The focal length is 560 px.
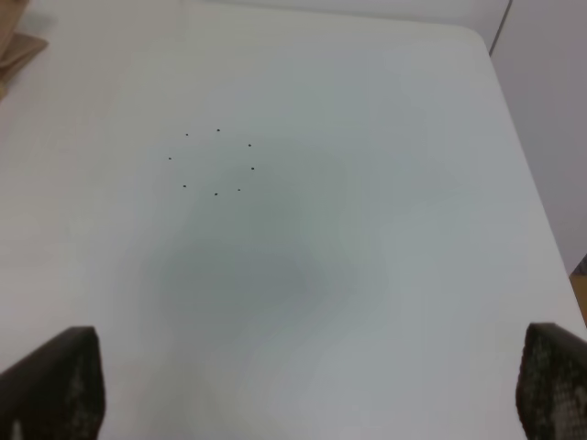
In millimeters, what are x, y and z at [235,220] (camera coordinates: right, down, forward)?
(-51, 0, 472)

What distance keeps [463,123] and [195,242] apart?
1.040 feet

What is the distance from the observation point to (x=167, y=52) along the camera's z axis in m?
0.616

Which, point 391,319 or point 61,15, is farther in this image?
point 61,15

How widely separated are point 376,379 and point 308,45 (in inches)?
16.28

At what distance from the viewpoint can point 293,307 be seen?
16.64 inches

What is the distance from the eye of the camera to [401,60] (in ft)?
2.147

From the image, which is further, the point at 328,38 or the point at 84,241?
the point at 328,38

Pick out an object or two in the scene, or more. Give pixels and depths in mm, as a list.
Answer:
- bag (14, 55): 571 mm

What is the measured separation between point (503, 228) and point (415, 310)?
129 mm

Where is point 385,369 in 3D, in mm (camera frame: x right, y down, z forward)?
(64, 106, 398)

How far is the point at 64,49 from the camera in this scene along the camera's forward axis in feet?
1.964

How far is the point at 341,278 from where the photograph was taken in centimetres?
44.5

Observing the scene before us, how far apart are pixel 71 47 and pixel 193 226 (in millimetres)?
282

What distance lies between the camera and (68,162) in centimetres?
49.5

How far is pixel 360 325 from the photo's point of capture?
41.9cm

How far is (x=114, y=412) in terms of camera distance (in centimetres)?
35.9
